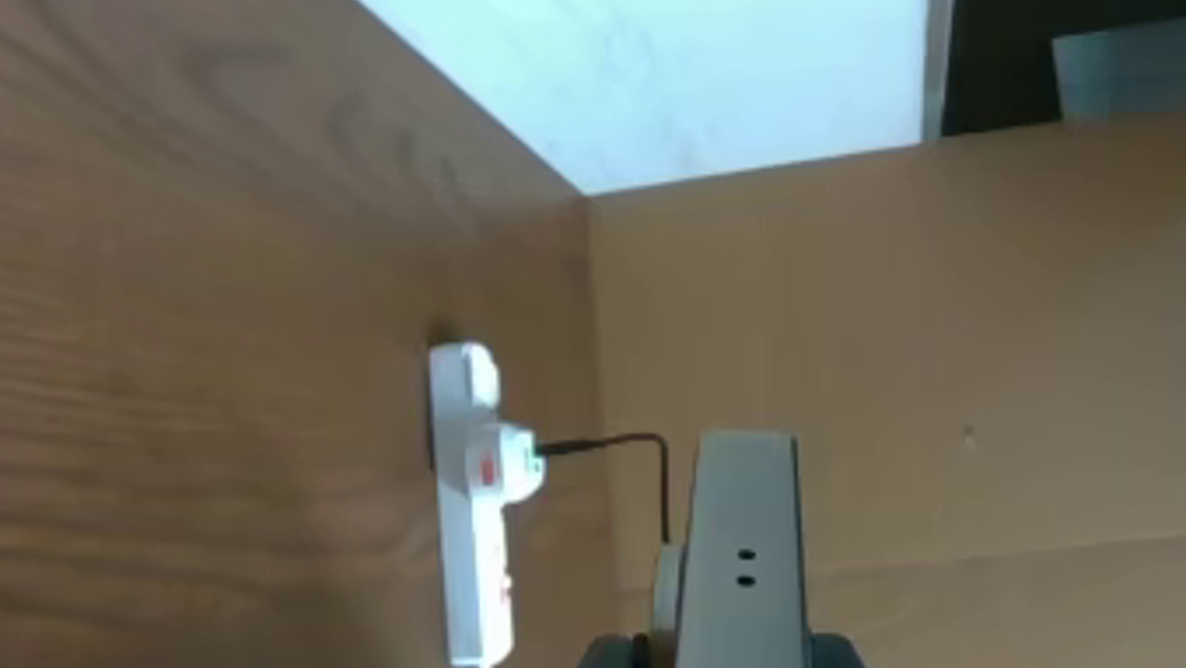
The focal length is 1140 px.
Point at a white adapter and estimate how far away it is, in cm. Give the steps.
Location: (488, 449)
Edge pixels: (479, 349), (504, 655)
Size in pixels = sqrt((504 - 479)^2 + (655 - 349)^2) = 307 px
Actual size ≈ 20.2 cm
Depth = focal length * actual size / size in pixels = 1140 * 20.2 / 307 = 75.0 cm
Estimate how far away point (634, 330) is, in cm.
116.4
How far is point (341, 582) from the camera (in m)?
0.596
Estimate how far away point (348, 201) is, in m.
0.667
